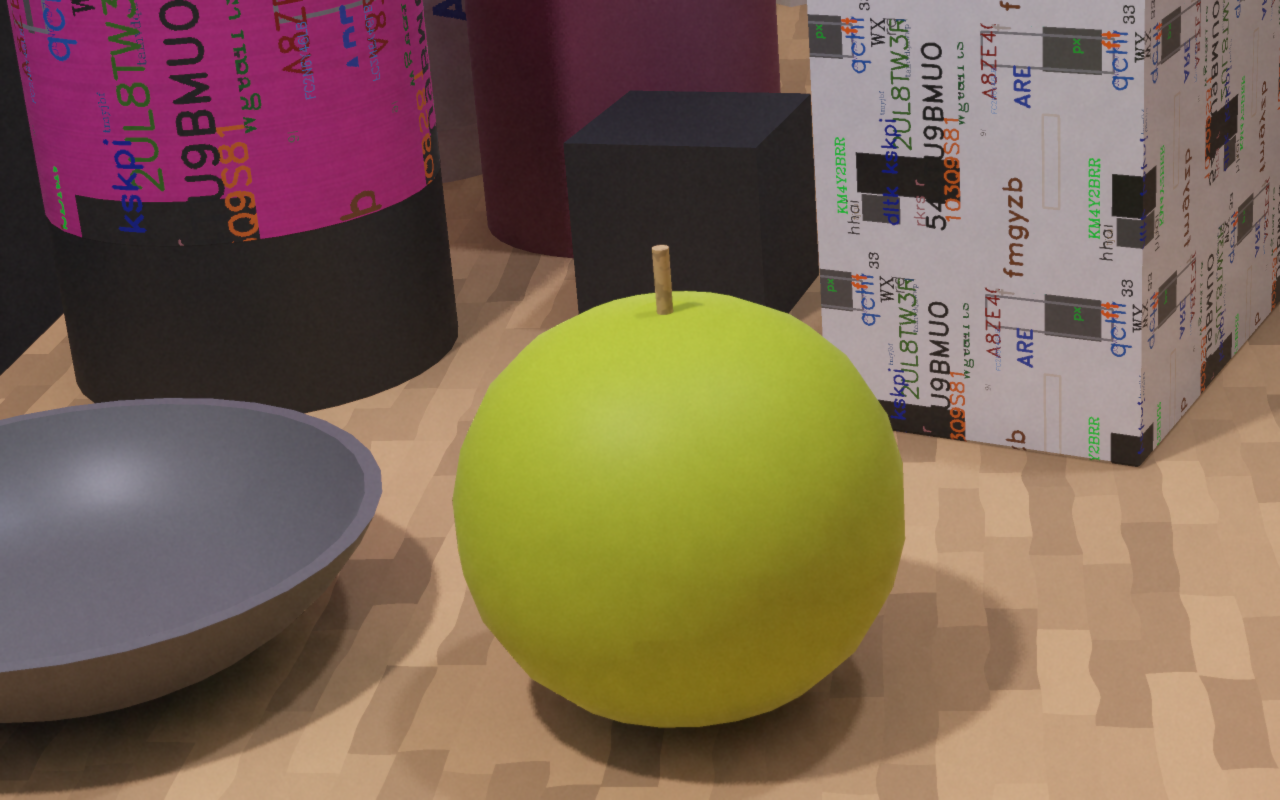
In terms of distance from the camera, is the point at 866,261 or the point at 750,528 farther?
the point at 866,261

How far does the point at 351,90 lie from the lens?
0.472 meters

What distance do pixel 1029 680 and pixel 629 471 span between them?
3.24 inches

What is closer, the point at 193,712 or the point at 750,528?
the point at 750,528

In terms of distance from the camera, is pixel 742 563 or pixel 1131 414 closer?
pixel 742 563

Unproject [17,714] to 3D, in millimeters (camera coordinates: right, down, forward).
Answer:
(-96, 48, 351)

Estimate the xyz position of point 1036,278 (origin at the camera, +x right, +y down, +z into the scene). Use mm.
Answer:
(74, -23, 427)

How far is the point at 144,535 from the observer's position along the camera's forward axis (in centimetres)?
42.3

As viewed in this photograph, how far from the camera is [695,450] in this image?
32.0 centimetres

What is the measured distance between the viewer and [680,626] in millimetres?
322

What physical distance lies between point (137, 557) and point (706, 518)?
0.466 feet

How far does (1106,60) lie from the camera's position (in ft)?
1.326

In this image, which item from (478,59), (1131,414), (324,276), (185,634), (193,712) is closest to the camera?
(185,634)

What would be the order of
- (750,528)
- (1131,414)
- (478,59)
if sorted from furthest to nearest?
(478,59), (1131,414), (750,528)

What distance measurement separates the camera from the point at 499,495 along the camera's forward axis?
0.331 meters

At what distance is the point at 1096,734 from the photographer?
344 mm

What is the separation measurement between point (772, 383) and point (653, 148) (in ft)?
0.588

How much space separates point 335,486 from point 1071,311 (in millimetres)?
140

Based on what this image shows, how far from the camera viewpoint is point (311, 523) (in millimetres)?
406

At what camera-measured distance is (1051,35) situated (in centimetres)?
40.8

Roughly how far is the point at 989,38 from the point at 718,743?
0.144m

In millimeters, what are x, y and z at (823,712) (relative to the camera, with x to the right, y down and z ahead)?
(29, 49, 356)

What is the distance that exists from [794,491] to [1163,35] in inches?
5.37
